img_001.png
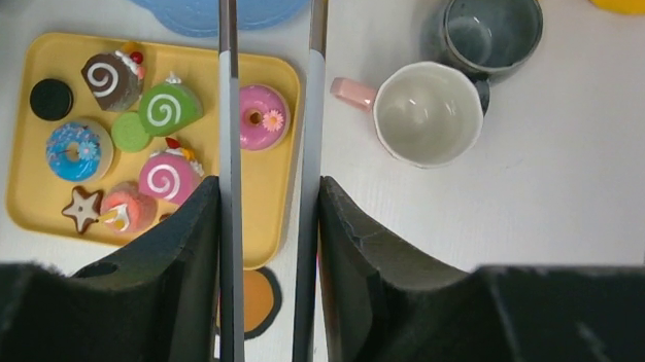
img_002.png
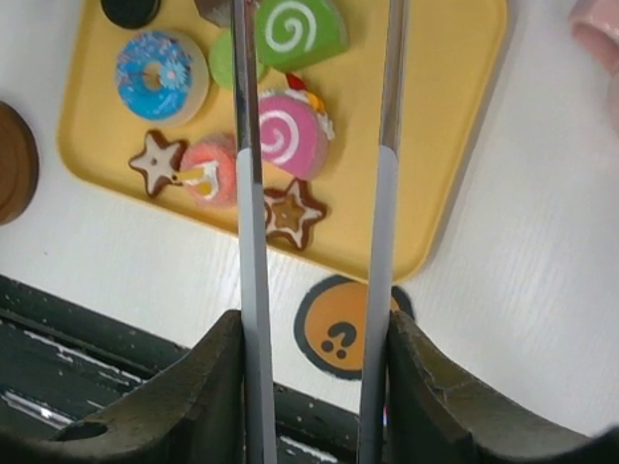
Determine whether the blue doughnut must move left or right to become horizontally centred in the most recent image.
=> right
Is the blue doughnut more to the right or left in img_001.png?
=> left
